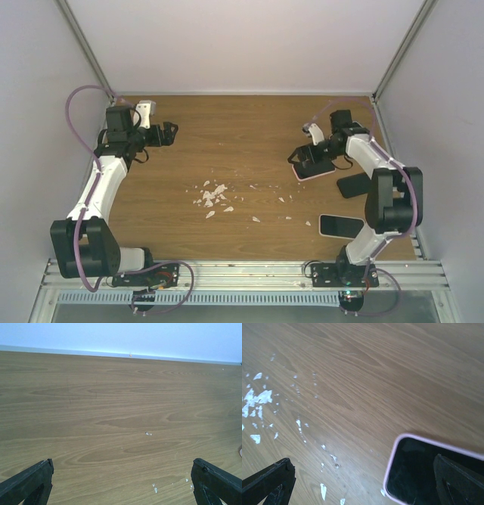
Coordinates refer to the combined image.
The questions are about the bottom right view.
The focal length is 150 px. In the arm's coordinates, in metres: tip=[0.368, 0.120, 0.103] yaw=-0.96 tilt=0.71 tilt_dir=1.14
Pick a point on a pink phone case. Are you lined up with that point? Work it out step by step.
Pink phone case: pixel (390, 462)
Going straight down, the gripper lands at: (394, 451)
Offset right in the image ≈ -0.006 m
Offset up in the image ≈ -0.013 m
Image right, in the arm's axes = (cos(yaw), sin(yaw)) = (cos(-0.96), sin(-0.96)) = (0.574, -0.819)
Image up, in the arm's axes = (-sin(yaw), cos(yaw)) = (0.819, 0.574)
Move = offset right × image right + offset up × image up = -0.006 × (0.574, -0.819) + (-0.013) × (0.819, 0.574) = (-0.014, -0.003) m
Goal = tip + move = (0.368, 0.120) + (-0.014, -0.003) = (0.354, 0.117) m
Length of the move = √((-0.014)² + (-0.003)²) = 0.014 m
Lined up (within 0.02 m)? 0.014 < 0.02, so yes
